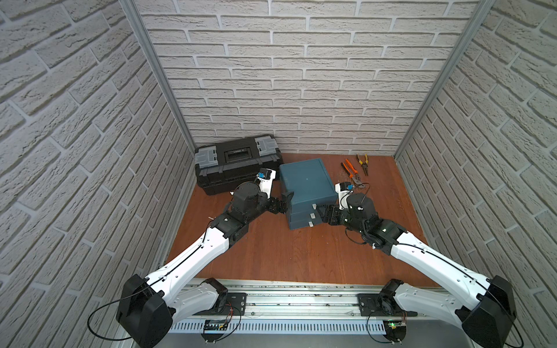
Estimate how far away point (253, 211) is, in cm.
62.6
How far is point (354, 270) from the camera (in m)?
0.839
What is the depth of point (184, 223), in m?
0.964
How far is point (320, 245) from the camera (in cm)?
90.1
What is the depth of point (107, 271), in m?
0.653
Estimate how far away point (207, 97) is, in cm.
99.3
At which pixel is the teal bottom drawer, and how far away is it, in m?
(309, 222), 0.923 m
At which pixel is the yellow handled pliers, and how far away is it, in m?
(364, 164), 1.188 m
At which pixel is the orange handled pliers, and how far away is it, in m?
(357, 180), 1.117 m
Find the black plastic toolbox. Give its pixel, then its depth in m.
(225, 168), 0.942 m
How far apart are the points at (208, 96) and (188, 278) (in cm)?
81.7
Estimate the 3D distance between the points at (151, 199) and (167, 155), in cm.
22.4
